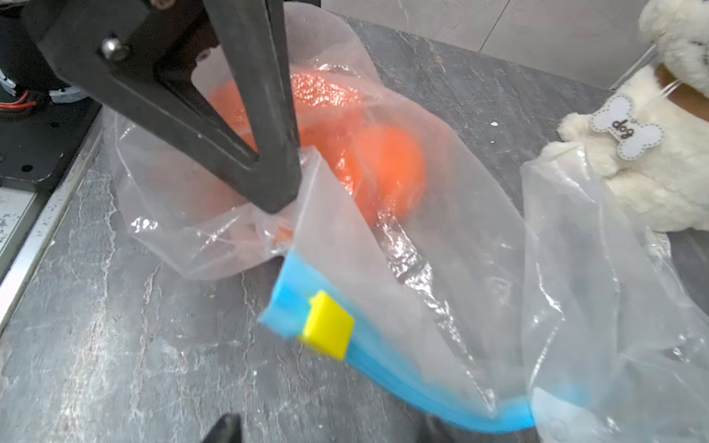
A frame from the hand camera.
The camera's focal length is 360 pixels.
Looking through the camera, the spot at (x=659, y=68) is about 32.9 cm away.
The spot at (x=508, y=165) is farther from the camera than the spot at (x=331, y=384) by 17.1 cm.
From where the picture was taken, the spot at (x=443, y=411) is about 13.0 cm away.
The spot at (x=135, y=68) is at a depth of 10.7 cm.
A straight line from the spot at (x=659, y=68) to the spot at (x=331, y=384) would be 37.2 cm long.
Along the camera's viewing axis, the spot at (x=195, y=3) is 9.8 cm out.
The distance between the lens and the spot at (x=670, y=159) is 33.0 cm.
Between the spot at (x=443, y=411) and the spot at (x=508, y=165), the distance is 30.9 cm.
